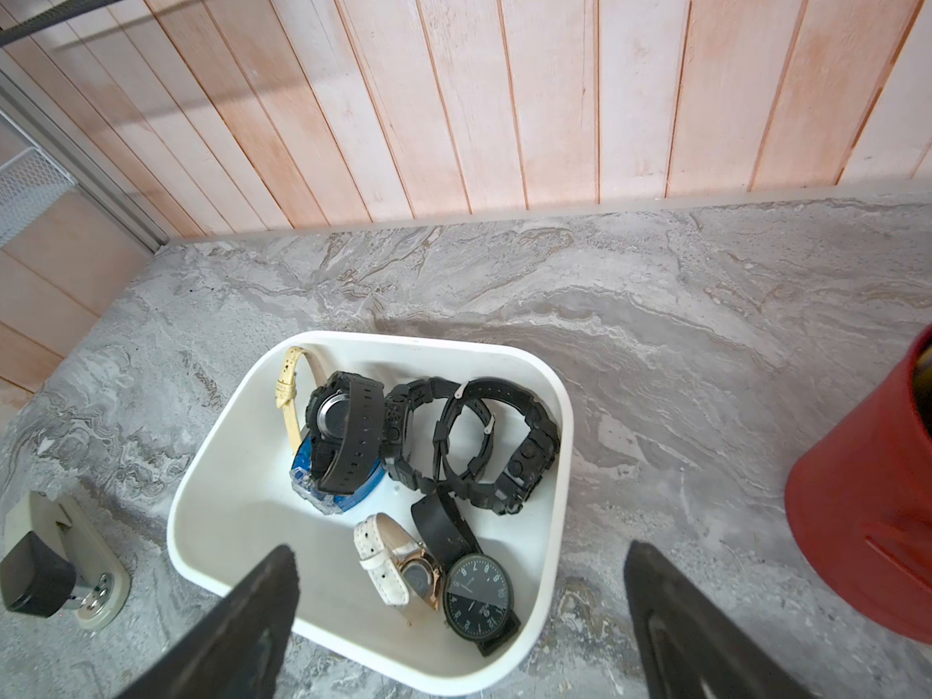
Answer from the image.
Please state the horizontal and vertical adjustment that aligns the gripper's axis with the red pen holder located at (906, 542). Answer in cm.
right: 15.9 centimeters, down: 3.5 centimeters
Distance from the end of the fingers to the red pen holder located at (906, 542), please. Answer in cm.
roughly 16.6 centimeters
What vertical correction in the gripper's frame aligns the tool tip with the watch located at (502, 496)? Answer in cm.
down: 8.0 centimeters
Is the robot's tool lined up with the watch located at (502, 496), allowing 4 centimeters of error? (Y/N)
N
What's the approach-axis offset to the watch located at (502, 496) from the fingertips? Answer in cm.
roughly 9.8 centimeters
